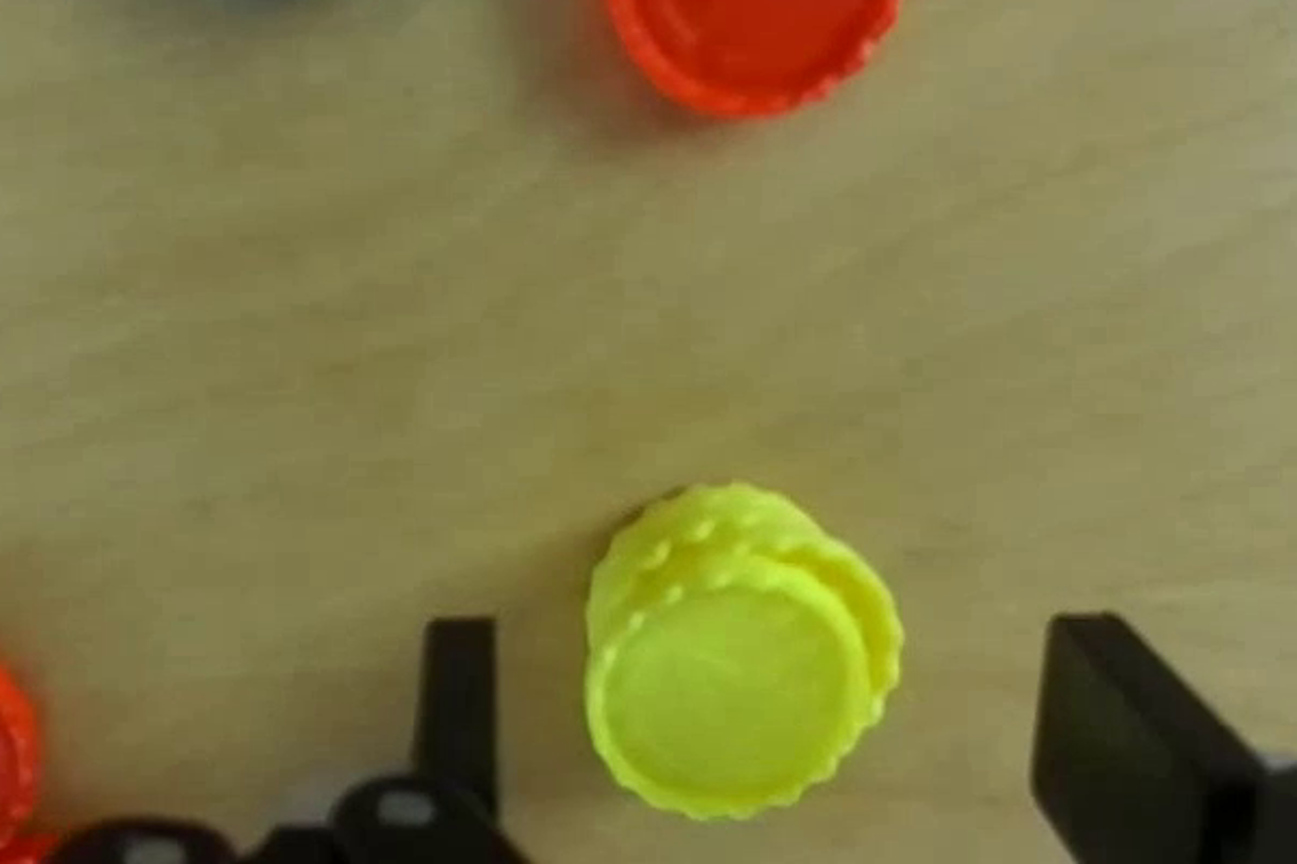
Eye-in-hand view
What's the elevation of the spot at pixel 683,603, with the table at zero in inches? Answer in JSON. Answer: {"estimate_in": 0.7}
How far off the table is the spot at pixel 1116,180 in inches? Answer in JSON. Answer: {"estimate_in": 0.0}
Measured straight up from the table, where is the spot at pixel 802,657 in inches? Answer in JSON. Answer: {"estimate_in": 0.8}
